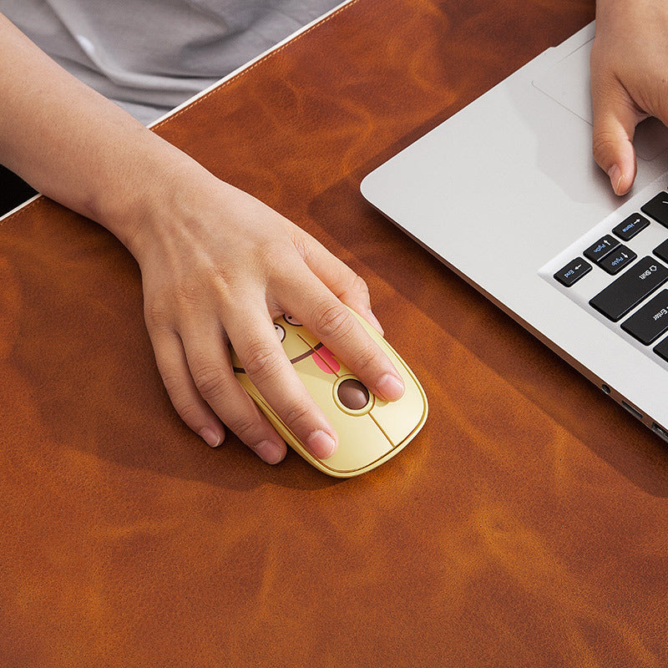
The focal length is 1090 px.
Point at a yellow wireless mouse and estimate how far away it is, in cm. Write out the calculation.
Position in the image: (346, 402)
Endpoints: (230, 348), (404, 445)
Apparent span = sqrt((404 - 230)^2 + (445 - 348)^2) = 199 px
Actual span ≈ 9.6 cm
Distance from the camera = focal length * actual span / apparent span = 1090 * 9.6 / 199 = 52.6 cm
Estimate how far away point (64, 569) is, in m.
0.511
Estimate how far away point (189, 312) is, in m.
0.559
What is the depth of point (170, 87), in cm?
72.7
